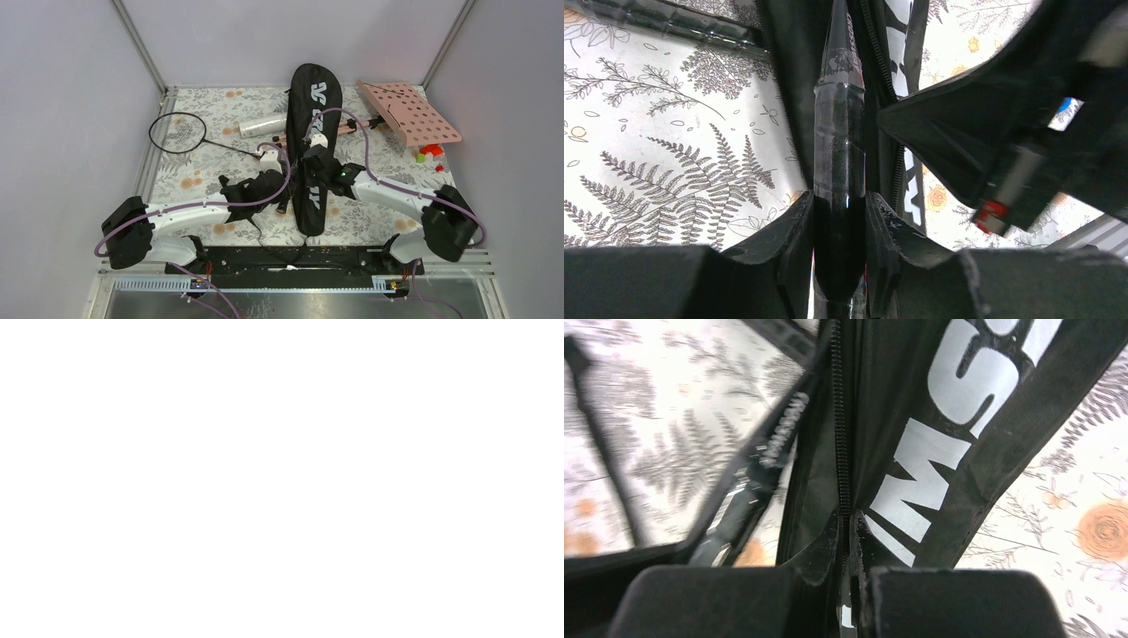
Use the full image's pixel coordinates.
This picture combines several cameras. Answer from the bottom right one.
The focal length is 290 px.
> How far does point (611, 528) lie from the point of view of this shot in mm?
282 mm
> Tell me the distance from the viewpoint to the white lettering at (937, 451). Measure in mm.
218 mm
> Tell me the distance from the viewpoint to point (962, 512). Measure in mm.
221 mm
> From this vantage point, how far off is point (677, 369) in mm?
252 mm
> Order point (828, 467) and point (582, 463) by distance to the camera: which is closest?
point (828, 467)
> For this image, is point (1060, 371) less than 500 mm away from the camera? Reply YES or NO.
YES
